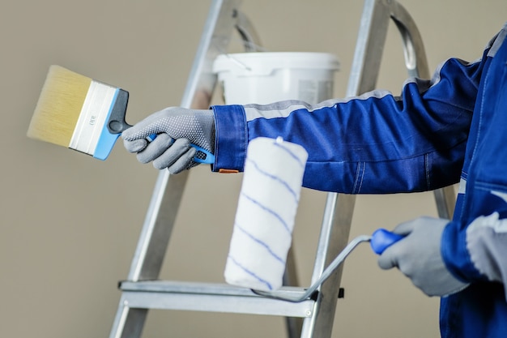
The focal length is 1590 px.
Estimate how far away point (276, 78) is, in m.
2.69
